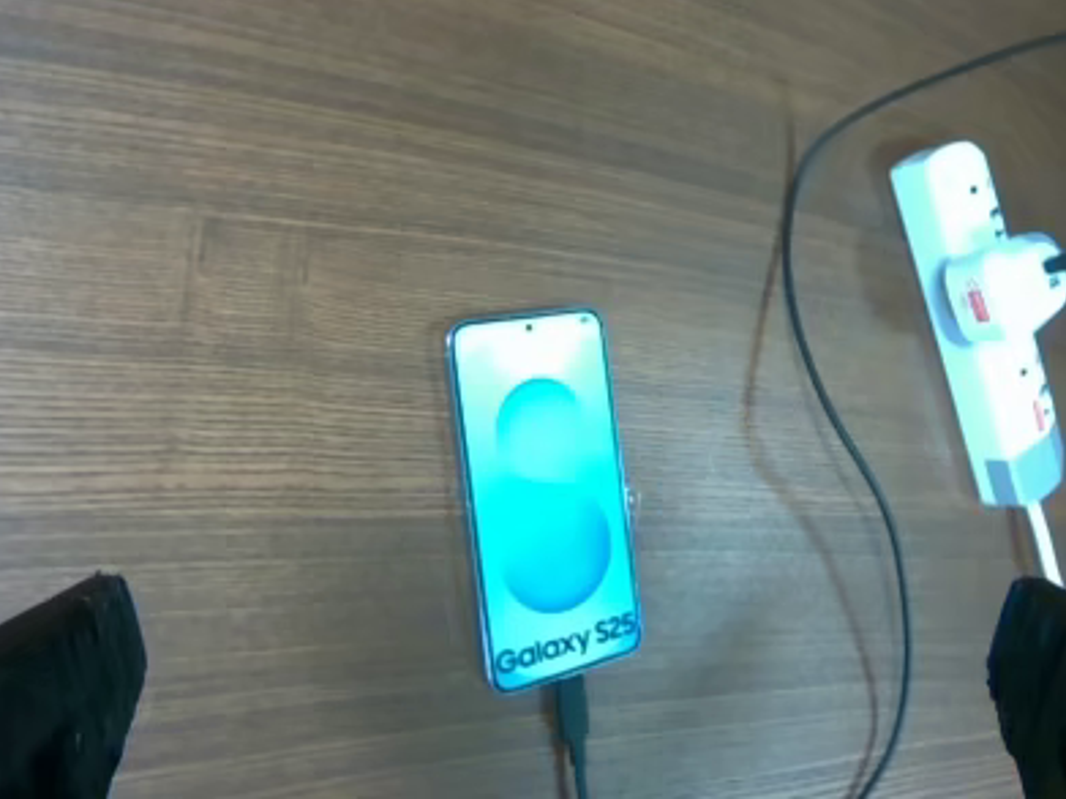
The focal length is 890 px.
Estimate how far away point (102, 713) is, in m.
0.087
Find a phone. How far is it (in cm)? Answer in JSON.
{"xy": [535, 418], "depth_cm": 36.1}
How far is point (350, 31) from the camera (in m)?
0.345
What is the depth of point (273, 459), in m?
0.315
